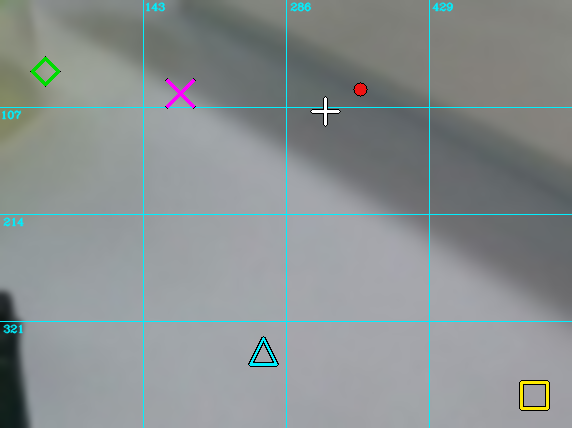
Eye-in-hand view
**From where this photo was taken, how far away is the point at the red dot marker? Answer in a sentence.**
The distance from the camera to the point at the red dot marker comes out to 36.4 cm.

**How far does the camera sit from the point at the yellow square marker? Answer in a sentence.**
From where the picture was taken, the point at the yellow square marker is about 25.0 cm away.

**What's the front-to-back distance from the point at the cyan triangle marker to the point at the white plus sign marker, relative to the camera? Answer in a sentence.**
The distance from the camera to the point at the white plus sign marker exceeds that to the point at the cyan triangle marker by 8.2 cm.

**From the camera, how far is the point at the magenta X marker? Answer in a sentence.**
From the lens, the point at the magenta X marker is about 39.0 cm away.

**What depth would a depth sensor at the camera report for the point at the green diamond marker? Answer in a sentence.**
The camera sees the point at the green diamond marker at a depth of 42.0 cm.

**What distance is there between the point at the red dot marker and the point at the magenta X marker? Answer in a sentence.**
The direct distance between the point at the red dot marker and the point at the magenta X marker works out to 7.4 cm.

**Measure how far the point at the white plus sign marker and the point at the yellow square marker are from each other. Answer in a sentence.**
The point at the white plus sign marker and the point at the yellow square marker sit about 15.3 cm from each other.

